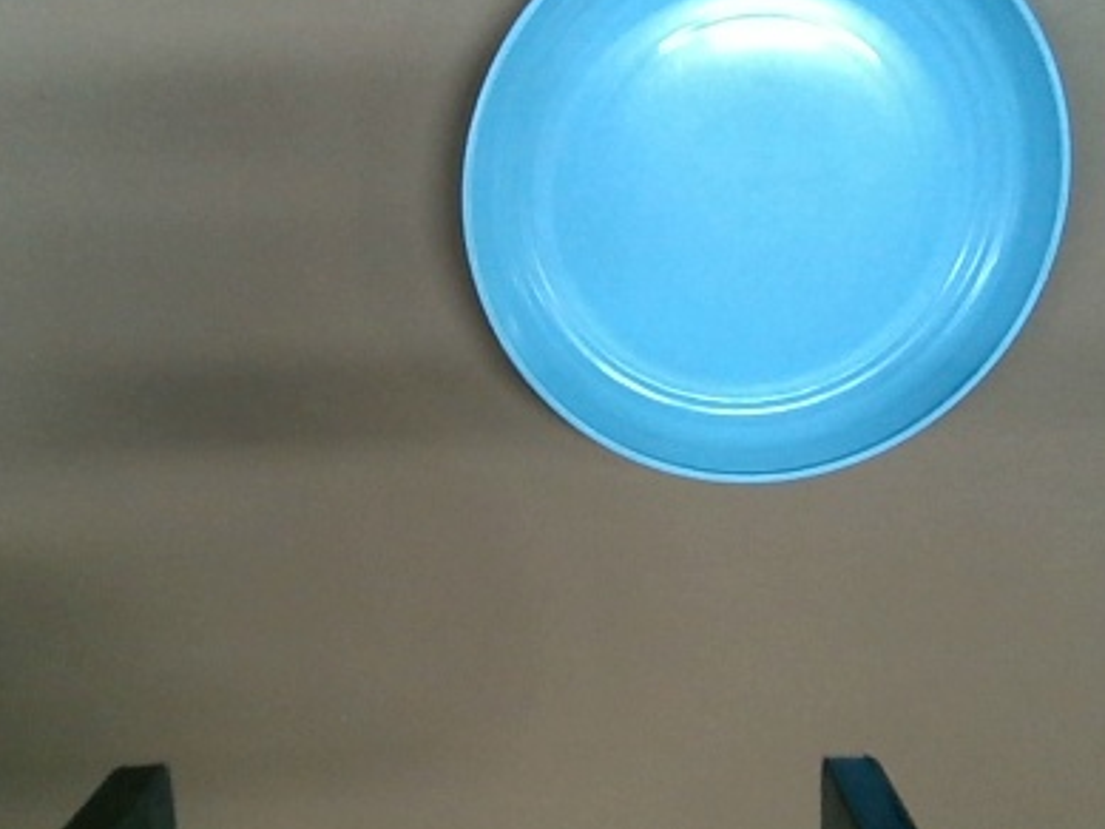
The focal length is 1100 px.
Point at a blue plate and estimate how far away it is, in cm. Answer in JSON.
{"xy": [768, 177], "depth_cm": 37.1}
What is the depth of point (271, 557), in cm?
42.1
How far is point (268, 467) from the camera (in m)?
0.41
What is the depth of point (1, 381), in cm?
39.5
